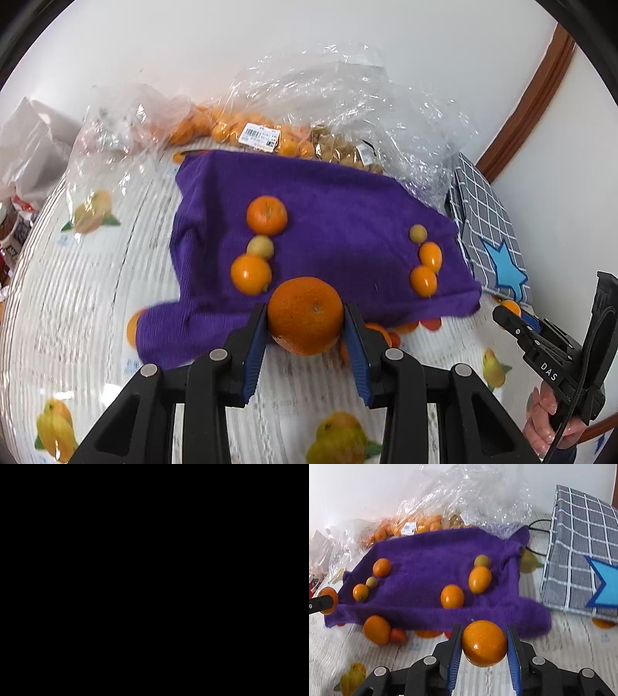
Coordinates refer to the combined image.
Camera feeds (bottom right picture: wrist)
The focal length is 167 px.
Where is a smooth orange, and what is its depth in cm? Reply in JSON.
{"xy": [483, 645], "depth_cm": 10.0}
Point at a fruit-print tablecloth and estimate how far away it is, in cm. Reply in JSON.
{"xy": [588, 660], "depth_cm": 15.2}
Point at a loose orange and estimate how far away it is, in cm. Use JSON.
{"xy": [377, 629], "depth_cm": 17.8}
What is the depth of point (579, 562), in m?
0.241
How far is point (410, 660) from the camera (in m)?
0.180
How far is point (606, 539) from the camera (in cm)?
25.2
